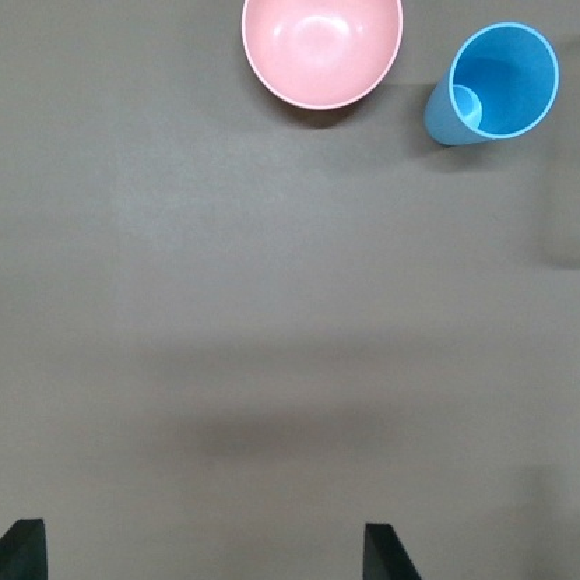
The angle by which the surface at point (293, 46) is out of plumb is 79 degrees.
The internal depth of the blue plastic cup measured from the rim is 10 cm.
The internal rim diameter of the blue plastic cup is 8 cm.
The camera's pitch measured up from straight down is 6 degrees.
